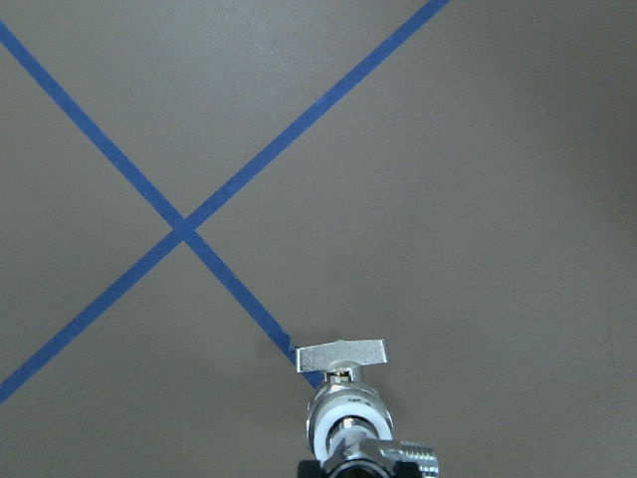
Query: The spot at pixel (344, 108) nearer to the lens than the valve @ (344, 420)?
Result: no
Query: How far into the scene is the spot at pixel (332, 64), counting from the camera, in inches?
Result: 12.5 inches
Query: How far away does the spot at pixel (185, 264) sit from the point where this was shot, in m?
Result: 0.302 meters
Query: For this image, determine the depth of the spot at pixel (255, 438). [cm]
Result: 28.7 centimeters
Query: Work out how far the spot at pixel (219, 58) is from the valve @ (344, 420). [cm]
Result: 25.0 centimeters
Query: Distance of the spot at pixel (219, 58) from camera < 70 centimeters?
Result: yes
